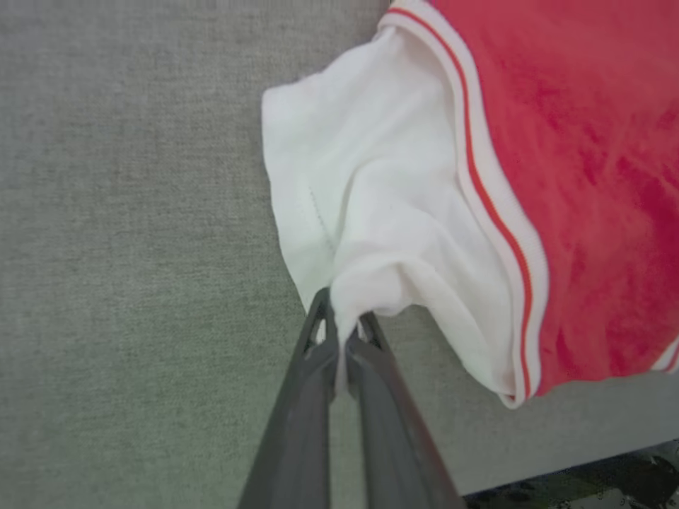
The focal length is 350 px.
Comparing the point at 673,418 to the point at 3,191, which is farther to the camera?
the point at 673,418

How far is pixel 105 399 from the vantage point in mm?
111

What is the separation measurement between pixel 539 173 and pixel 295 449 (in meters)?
0.124

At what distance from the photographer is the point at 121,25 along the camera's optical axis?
0.383 feet

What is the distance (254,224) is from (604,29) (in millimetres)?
164

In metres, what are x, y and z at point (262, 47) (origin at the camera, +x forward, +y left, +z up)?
(0.122, 0.027, 0.074)

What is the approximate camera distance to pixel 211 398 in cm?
11.6

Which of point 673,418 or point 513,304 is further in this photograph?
point 673,418

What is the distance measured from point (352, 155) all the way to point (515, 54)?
2.92 inches

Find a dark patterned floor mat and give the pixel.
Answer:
(655, 481)

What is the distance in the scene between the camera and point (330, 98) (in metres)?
0.116

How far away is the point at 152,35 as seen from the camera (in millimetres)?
117

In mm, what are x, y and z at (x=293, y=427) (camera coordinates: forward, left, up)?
(59, 8, -29)

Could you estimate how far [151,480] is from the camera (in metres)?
0.113

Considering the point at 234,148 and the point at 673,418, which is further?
the point at 673,418

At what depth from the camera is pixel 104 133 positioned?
11.3 centimetres

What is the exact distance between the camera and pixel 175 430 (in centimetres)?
11.5

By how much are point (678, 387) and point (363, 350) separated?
0.168 metres
